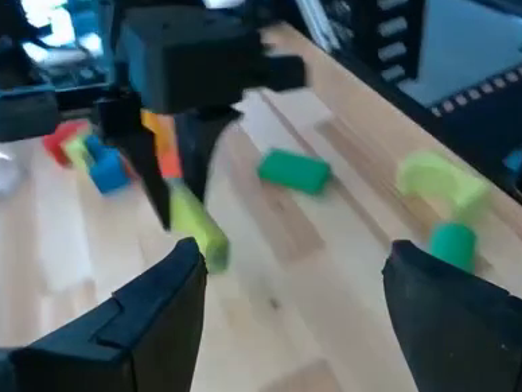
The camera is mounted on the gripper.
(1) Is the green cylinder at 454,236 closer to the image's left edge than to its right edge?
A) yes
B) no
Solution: B)
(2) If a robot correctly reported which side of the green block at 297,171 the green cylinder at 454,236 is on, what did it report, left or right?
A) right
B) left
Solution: A)
